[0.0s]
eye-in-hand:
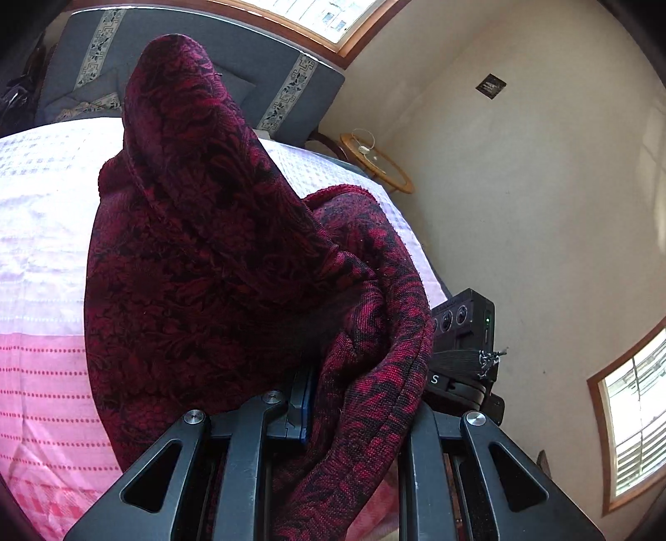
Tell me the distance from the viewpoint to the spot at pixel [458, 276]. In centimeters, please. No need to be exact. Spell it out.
one hundred thirty-eight centimetres
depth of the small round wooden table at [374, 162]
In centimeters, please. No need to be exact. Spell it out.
one hundred nineteen centimetres
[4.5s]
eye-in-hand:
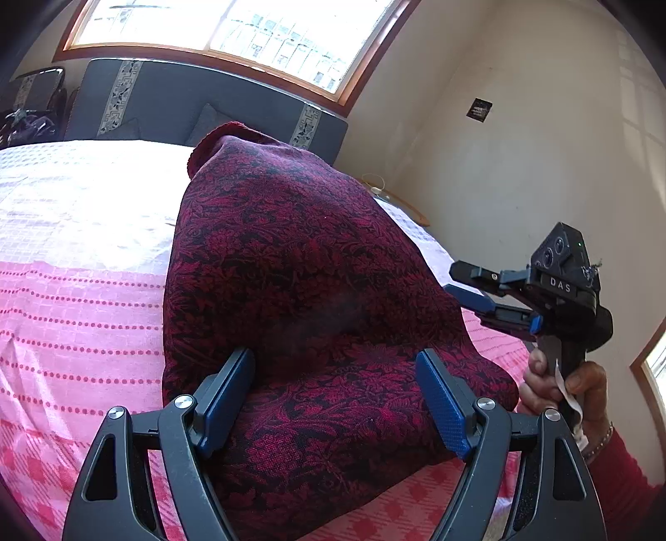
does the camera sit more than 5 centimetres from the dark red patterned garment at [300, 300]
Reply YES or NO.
YES
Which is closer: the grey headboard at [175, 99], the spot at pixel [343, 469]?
the spot at pixel [343, 469]
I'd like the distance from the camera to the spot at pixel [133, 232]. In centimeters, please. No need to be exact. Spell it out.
nineteen centimetres
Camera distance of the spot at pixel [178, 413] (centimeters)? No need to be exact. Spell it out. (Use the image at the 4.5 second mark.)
six centimetres
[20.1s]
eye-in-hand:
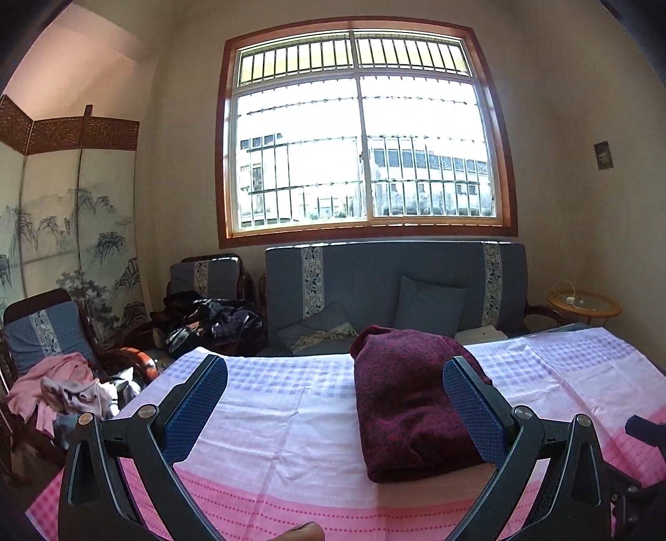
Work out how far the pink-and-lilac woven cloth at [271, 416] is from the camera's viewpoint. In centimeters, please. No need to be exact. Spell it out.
thirty-nine centimetres
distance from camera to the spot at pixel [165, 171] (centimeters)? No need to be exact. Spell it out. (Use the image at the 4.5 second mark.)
thirty centimetres
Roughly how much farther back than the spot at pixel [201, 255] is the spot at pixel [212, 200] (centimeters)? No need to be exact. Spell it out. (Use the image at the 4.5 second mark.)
two centimetres
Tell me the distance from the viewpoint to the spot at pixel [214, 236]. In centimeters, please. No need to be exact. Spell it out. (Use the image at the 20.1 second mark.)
one hundred forty-five centimetres
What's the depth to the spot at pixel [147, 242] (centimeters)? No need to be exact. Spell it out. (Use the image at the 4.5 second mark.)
nineteen centimetres
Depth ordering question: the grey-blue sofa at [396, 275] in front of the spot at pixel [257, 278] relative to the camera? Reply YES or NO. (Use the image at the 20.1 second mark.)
YES
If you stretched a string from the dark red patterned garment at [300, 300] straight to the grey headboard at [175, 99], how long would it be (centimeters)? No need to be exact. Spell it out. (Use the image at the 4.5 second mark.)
one hundred seventeen centimetres
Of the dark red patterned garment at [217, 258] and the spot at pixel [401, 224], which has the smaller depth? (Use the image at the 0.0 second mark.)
the dark red patterned garment at [217, 258]
